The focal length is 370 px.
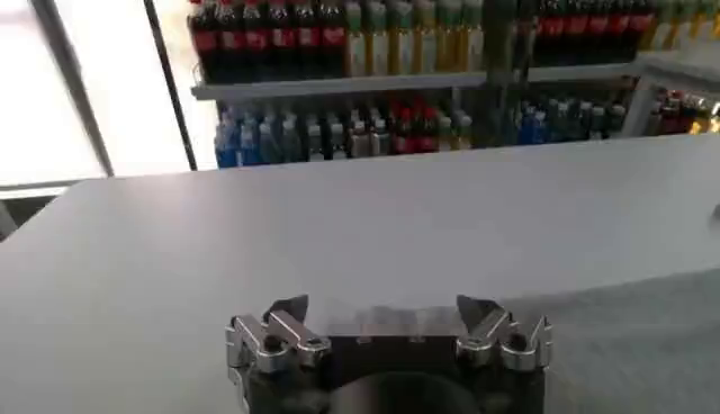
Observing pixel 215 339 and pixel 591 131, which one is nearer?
pixel 215 339

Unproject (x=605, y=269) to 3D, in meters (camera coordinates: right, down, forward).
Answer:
(0.179, 0.042, 0.269)

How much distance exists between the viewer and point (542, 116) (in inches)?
49.43

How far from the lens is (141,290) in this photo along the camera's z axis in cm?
26.0

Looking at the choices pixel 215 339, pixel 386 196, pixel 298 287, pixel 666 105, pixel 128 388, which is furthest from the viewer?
pixel 666 105

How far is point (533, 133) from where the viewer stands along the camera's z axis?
4.156ft

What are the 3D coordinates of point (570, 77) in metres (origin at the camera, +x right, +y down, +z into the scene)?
(0.684, -0.439, 1.200)

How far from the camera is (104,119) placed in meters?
1.701

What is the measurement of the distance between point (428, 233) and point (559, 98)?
4.203 feet

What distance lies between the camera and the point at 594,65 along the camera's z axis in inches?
46.63

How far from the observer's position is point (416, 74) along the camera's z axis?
1.128 m

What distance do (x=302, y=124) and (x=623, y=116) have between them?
43.70 inches

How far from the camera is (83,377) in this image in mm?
202

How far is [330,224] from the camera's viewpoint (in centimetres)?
32.7

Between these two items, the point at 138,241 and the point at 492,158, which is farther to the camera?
the point at 492,158

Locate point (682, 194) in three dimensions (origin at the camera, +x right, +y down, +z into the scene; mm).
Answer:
(312, -17, 358)

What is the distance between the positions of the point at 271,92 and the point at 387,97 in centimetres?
43.5

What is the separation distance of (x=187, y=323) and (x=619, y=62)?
4.825ft

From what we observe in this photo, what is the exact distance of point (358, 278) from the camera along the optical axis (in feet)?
0.874

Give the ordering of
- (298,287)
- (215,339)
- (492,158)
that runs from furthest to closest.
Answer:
(492,158) > (298,287) > (215,339)

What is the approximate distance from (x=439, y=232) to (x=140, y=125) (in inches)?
72.80

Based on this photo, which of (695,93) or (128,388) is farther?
(695,93)

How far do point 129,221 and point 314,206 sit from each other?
6.65 inches
